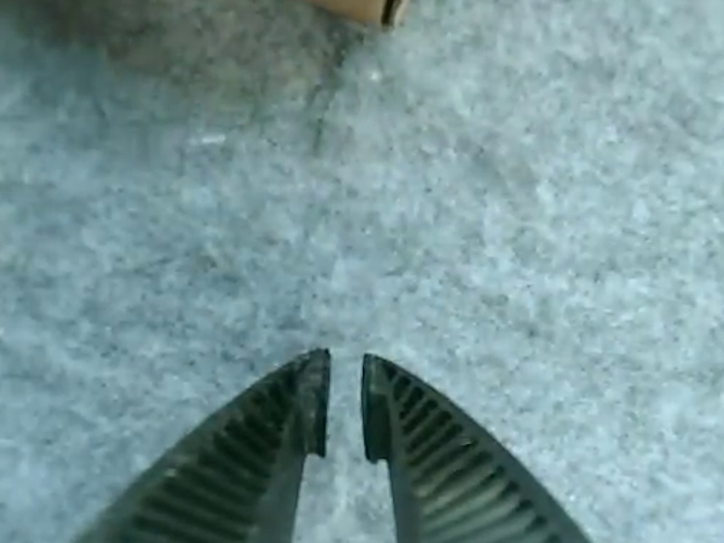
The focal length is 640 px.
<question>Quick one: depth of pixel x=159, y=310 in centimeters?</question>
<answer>12.6 cm</answer>
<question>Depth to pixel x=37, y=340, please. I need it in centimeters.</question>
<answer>12.5 cm</answer>
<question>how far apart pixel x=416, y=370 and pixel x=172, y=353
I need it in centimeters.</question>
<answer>4.7 cm</answer>
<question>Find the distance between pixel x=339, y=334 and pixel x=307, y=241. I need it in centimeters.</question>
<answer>1.9 cm</answer>
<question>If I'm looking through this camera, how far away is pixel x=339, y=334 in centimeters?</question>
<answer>12.8 cm</answer>
